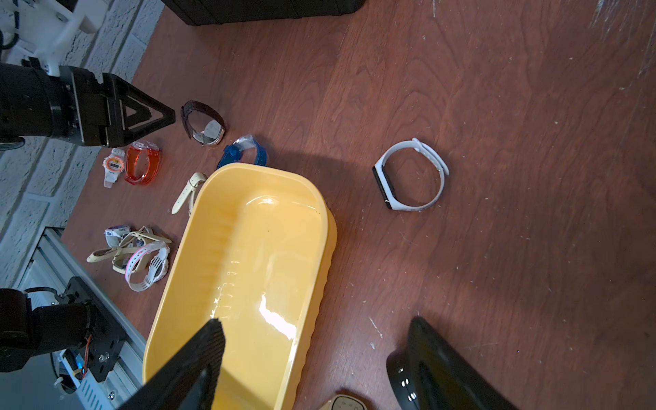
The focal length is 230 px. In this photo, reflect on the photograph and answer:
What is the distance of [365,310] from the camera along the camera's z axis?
22.2 cm

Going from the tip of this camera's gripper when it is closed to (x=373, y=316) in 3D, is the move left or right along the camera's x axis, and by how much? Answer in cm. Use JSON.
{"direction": "right", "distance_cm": 5.3}

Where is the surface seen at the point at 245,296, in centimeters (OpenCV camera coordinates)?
(-8.4, 10.4, 27.1)

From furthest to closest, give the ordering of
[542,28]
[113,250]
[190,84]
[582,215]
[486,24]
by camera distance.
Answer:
[190,84], [113,250], [486,24], [542,28], [582,215]

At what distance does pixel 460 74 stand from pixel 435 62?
29 millimetres

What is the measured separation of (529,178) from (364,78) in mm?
192

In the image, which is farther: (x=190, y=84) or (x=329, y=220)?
(x=190, y=84)

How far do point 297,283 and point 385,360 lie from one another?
106 millimetres

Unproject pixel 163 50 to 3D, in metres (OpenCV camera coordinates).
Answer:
(-0.318, -0.292, 0.477)

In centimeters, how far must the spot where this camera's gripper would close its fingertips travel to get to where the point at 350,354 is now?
15.3

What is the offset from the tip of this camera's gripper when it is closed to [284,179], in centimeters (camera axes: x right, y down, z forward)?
(-3.2, -7.0, 12.5)

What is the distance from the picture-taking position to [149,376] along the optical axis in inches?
8.84

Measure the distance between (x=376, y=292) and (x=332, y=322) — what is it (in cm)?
5.3

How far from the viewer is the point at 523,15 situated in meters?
0.226

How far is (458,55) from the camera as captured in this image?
9.54 inches

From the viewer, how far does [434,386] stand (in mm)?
78

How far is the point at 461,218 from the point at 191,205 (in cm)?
31.6

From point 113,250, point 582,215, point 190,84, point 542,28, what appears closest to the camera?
point 582,215

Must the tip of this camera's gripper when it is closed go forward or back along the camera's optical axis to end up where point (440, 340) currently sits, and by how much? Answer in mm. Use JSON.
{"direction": "back", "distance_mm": 17}

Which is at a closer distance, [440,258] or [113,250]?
[440,258]

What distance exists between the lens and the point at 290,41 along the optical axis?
340 mm

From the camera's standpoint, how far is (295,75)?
32.2 cm

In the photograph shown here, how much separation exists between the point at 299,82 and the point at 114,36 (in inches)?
22.04

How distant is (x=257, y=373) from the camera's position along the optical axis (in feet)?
0.801

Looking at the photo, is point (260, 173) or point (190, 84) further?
point (190, 84)

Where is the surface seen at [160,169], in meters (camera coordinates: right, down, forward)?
(-0.267, -0.051, 0.393)

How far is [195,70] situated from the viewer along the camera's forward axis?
41.6cm
